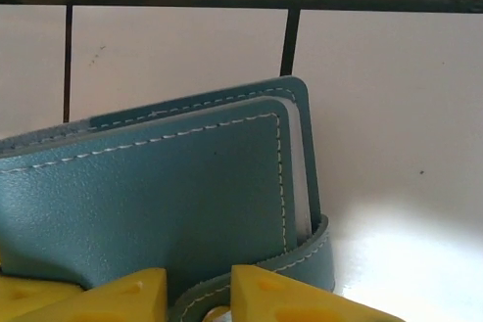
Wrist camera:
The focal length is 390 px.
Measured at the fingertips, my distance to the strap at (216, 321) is 0.3 inches.
